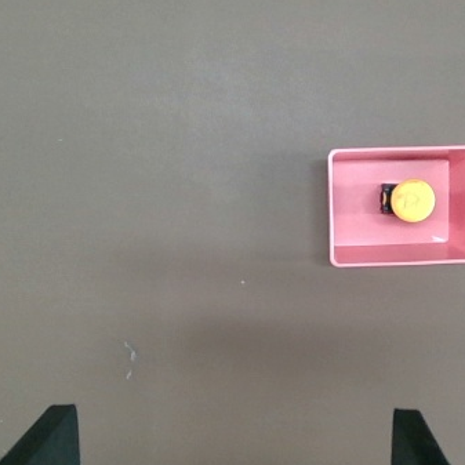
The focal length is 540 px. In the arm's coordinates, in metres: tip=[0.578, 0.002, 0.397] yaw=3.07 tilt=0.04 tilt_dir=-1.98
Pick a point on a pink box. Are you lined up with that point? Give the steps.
Pink box: pixel (369, 239)
Going straight down, the gripper lands at: (256, 256)
Gap right in the image ≈ 0.120 m
Gap up in the image ≈ 0.018 m
Image right, in the arm's axes = (cos(yaw), sin(yaw)) = (cos(3.07), sin(3.07)) = (-0.997, 0.072)
Image up, in the arm's axes = (-sin(yaw), cos(yaw)) = (-0.072, -0.997)
Move = gap right × image right + gap up × image up = 0.120 × (-0.997, 0.072) + 0.018 × (-0.072, -0.997) = (-0.121, -0.009) m
New position = tip + move = (0.578, 0.002) + (-0.121, -0.009) = (0.457, -0.007) m
Length of the move = √((-0.121)² + (-0.009)²) = 0.121 m
Lined up (within 0.02 m)? 0.121 ≥ 0.02, so no
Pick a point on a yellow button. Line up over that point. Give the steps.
Yellow button: pixel (414, 195)
Going straight down, the gripper lands at: (256, 256)
Gap right in the image ≈ 0.145 m
Gap up in the image ≈ 0.065 m
Image right, in the arm's axes = (cos(yaw), sin(yaw)) = (cos(3.07), sin(3.07)) = (-0.997, 0.072)
Image up, in the arm's axes = (-sin(yaw), cos(yaw)) = (-0.072, -0.997)
Move = gap right × image right + gap up × image up = 0.145 × (-0.997, 0.072) + 0.065 × (-0.072, -0.997) = (-0.149, -0.054) m
New position = tip + move = (0.578, 0.002) + (-0.149, -0.054) = (0.429, -0.052) m
Length of the move = √((-0.149)² + (-0.054)²) = 0.158 m
Lined up already (within 0.02 m)? 0.158 ≥ 0.02, so no
